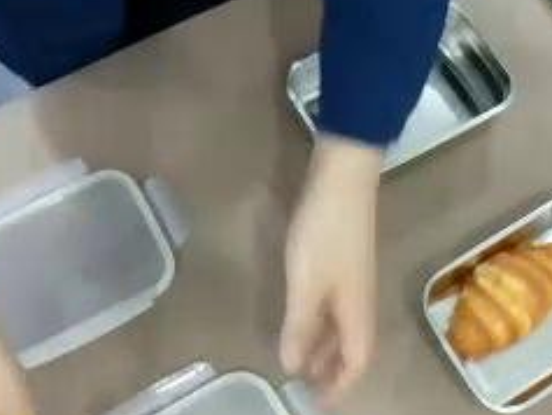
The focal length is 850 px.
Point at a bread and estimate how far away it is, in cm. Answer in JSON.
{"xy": [513, 290], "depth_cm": 66.0}
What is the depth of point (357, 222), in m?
0.597
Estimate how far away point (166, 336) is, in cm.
70.1
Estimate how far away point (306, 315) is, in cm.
59.9
